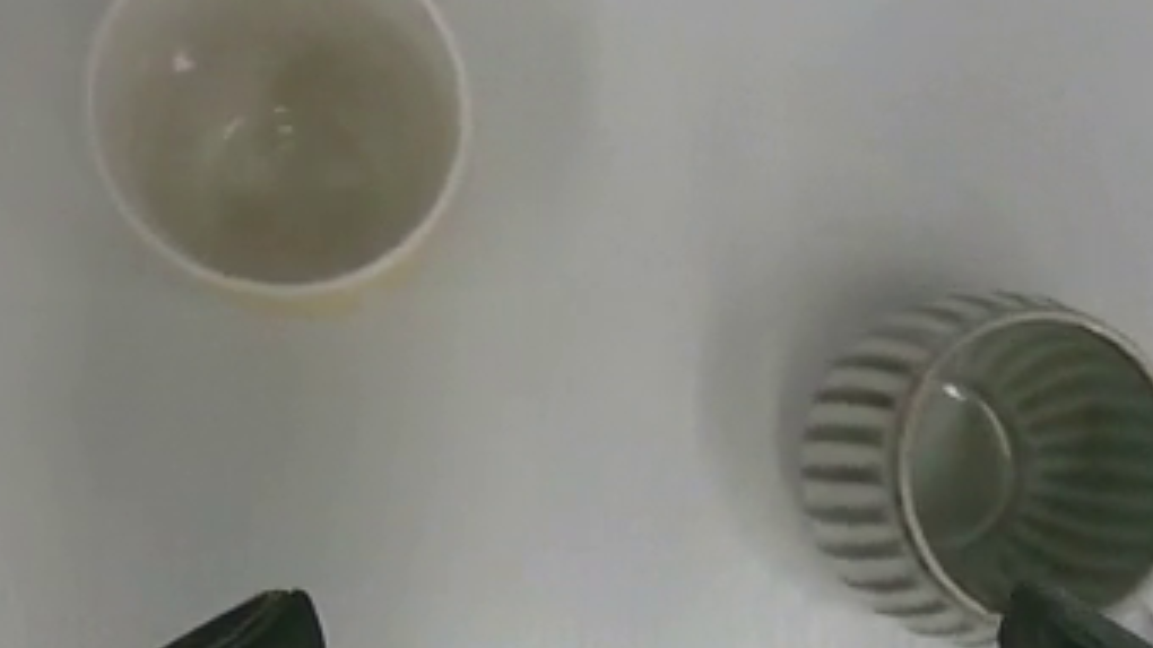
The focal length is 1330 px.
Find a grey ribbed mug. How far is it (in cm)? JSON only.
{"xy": [995, 442], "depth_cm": 42.4}
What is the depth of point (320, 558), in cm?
38.0
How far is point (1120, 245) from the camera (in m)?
0.438
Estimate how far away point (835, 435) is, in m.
0.368
